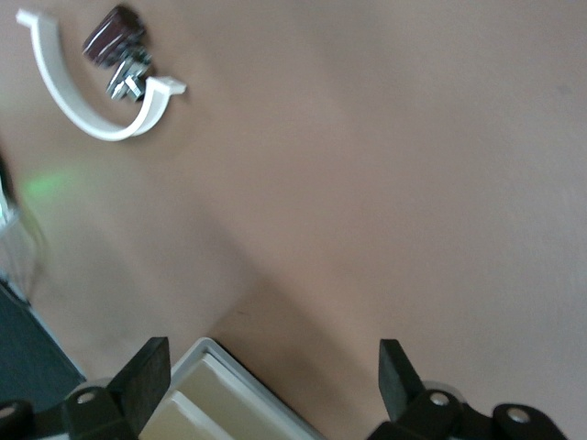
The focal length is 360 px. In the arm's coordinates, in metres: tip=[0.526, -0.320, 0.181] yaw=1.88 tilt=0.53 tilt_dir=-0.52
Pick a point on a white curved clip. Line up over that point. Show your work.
White curved clip: pixel (43, 27)
Going straight down, the gripper lands at: (365, 211)
Gap right in the image ≈ -0.342 m
Gap up in the image ≈ 0.162 m
Image right, in the arm's axes = (cos(yaw), sin(yaw)) = (cos(1.88), sin(1.88)) = (-0.304, 0.953)
Image up, in the arm's axes = (-sin(yaw), cos(yaw)) = (-0.953, -0.304)
Move = gap right * image right + gap up * image up = -0.342 * (-0.304, 0.953) + 0.162 * (-0.953, -0.304) = (-0.050, -0.375) m
Goal = tip + move = (0.526, -0.320) + (-0.050, -0.375) = (0.476, -0.695) m
Length of the move = sqrt((-0.050)^2 + (-0.375)^2) = 0.378 m
Lined up to begin with (within 0.02 m)? 0.378 >= 0.02, so no
